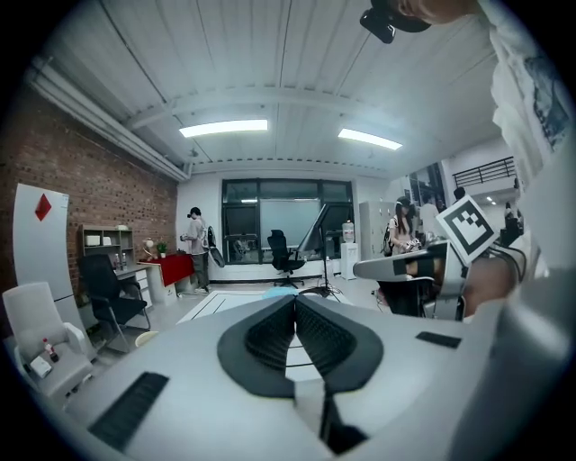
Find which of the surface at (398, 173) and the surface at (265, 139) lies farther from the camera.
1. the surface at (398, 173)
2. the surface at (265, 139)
1
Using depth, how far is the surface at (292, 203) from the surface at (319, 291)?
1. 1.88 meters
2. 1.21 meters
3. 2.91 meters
3
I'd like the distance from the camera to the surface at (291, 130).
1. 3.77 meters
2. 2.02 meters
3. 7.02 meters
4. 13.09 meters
2
